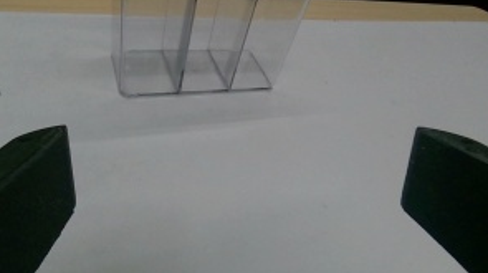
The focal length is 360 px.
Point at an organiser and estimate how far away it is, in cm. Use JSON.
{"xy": [210, 0], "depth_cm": 22.0}
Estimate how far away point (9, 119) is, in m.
0.225
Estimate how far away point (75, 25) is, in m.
0.310
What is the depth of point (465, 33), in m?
0.475
